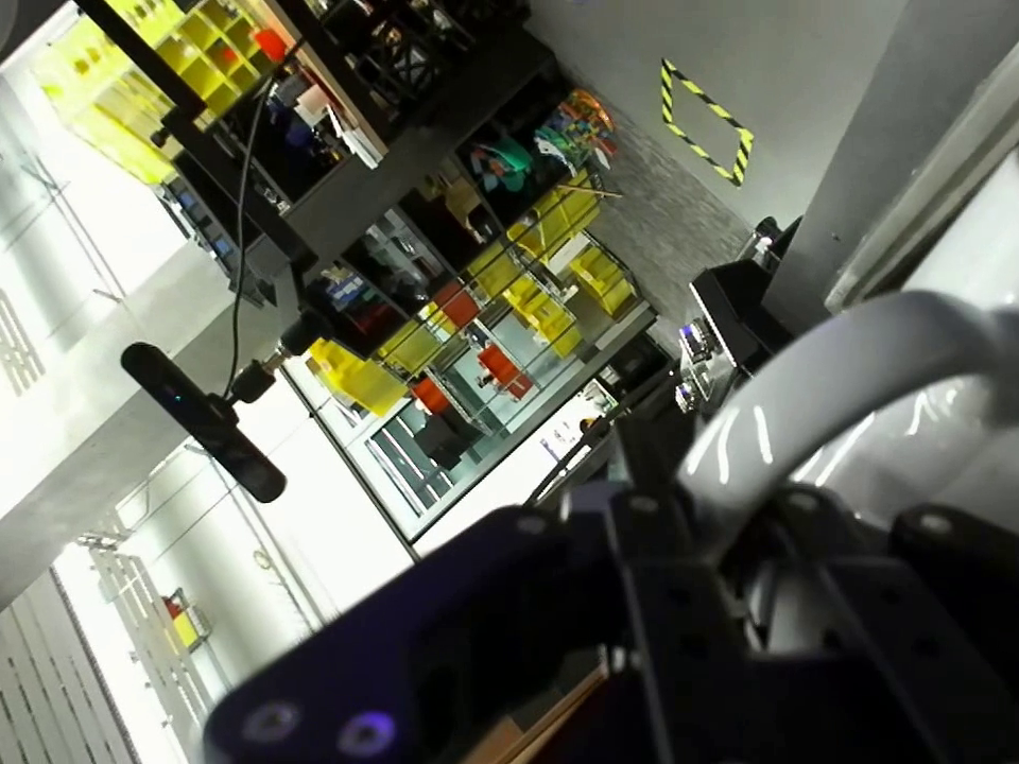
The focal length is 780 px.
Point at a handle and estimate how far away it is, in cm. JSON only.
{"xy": [909, 341], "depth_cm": 11.3}
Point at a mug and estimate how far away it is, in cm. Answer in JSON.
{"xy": [1003, 396], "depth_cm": 12.3}
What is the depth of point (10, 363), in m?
5.412
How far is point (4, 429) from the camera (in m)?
4.243
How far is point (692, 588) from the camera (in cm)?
9.7
